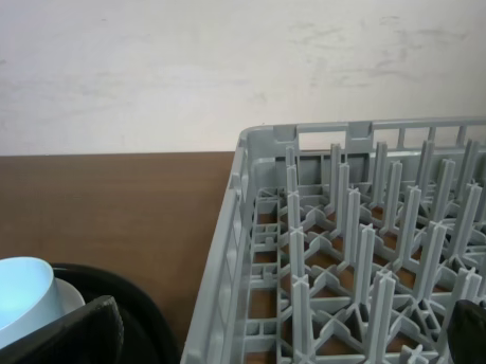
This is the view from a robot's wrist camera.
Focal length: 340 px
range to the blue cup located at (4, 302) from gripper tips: 9.7 inches
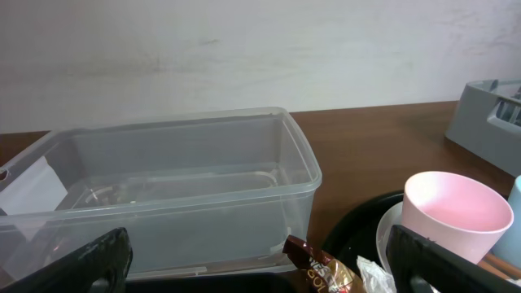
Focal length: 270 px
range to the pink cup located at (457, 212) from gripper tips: 11.7 inches
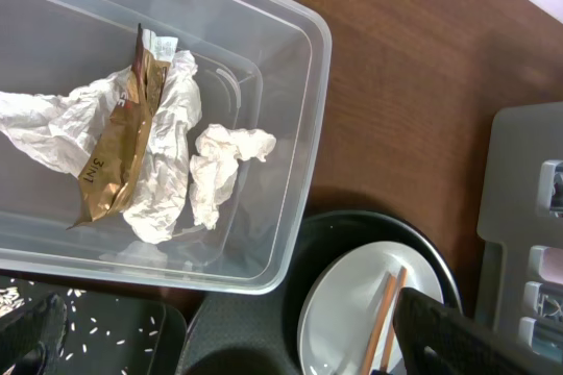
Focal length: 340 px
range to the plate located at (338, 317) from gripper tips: 11.9 inches
